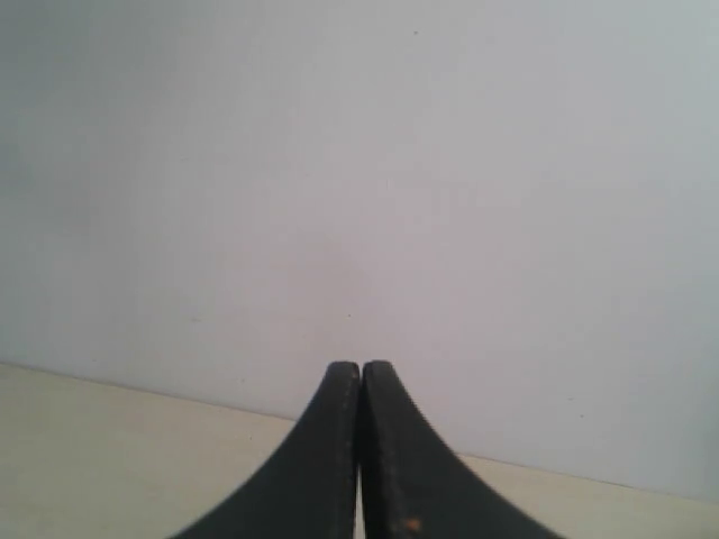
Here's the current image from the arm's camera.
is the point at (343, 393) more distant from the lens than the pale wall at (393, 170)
No.

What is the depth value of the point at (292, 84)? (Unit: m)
About 0.665 m.

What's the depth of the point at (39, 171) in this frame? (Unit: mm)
About 796 mm.

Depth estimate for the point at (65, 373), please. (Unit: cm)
About 87.6 cm.

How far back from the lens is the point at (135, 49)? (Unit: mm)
About 710 mm.

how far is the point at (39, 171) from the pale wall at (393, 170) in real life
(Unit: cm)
About 51.4 cm.

